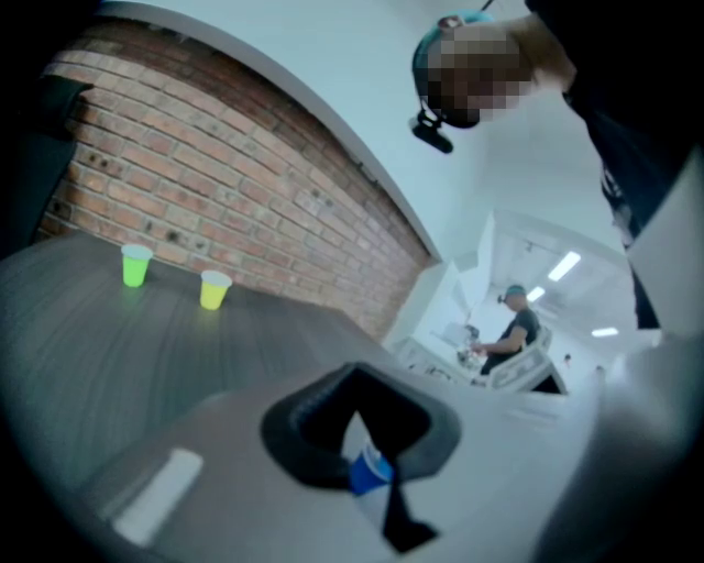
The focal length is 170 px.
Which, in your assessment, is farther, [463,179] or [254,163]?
[463,179]

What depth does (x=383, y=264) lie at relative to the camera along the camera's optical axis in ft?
3.264

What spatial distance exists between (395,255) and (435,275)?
1.641 feet

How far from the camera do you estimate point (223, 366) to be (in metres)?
0.225

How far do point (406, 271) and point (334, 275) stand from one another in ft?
2.056

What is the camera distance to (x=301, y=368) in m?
0.335

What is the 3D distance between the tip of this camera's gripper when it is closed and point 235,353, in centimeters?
29.3

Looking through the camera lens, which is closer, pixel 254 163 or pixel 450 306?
pixel 254 163

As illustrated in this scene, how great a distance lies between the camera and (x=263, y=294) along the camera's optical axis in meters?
0.584

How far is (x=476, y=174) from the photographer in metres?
1.148

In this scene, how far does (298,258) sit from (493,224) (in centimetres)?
174.9

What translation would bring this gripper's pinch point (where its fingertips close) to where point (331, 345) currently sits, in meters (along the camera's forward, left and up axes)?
(0.387, 0.074, -0.144)

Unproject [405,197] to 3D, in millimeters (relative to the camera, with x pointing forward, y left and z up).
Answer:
(709, -245, 399)

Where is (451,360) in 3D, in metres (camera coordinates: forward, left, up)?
(0.997, -0.685, -0.540)

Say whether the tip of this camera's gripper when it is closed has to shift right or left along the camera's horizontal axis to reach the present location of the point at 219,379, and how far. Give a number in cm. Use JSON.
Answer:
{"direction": "left", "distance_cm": 21.7}

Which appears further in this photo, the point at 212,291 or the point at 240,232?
the point at 240,232

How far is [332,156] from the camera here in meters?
0.558

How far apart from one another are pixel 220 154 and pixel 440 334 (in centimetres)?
267.1

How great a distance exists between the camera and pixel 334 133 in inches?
18.96

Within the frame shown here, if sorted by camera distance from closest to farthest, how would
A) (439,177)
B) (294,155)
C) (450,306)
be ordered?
(294,155)
(439,177)
(450,306)

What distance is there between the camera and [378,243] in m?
0.903

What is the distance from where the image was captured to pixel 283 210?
540 mm

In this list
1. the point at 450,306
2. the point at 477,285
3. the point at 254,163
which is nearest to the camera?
the point at 254,163

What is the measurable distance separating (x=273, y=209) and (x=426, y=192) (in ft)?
2.507

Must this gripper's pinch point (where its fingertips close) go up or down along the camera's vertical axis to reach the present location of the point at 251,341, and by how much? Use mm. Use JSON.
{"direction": "down", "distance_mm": 78}

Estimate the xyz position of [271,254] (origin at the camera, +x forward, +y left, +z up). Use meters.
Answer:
(0.574, 0.301, 0.104)

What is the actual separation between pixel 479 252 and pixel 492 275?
180.27 inches
